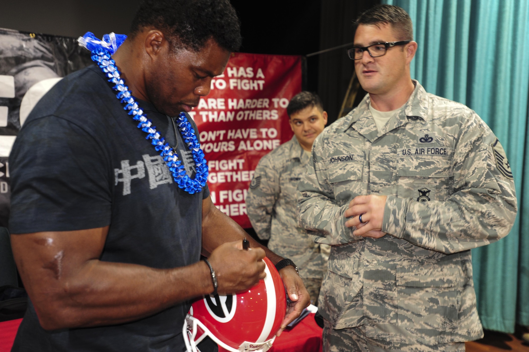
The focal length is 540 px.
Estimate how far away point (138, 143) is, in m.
0.983
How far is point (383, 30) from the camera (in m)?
1.497
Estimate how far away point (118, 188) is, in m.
0.937
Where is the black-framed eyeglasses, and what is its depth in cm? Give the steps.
Location: (373, 49)
Opposite edges: (347, 54), (411, 40)
Span in the image = sqrt((411 - 347)^2 + (54 - 40)^2) = 66 px
Real span: about 18.1 cm
Distance from the camera = focal length * real span / span in the image = 540 * 18.1 / 66 = 148.1 cm
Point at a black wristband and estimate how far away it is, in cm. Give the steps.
Location: (212, 277)
Opposite edges: (204, 258), (216, 293)
Span in the image = sqrt((216 - 204)^2 + (293 - 258)^2) = 37 px
Real span: about 6.6 cm
Distance from the camera = focal length * real span / span in the image = 540 * 6.6 / 37 = 96.3 cm
